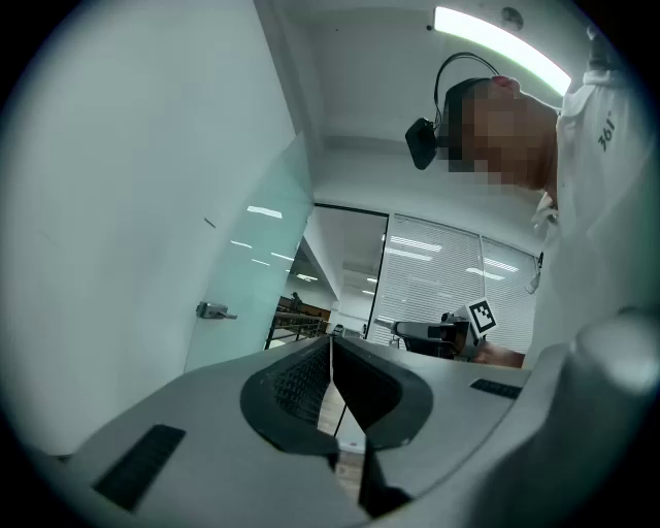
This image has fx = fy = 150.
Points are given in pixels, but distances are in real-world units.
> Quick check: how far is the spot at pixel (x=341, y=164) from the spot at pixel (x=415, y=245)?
136.0 centimetres.
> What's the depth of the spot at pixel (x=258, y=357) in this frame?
7.8 centimetres.
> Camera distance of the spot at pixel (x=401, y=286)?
131.7 centimetres.
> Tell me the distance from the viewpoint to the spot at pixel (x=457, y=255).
137.1 centimetres.
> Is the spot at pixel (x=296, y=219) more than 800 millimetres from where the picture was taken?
Yes.
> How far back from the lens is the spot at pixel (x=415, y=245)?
143.4 centimetres.
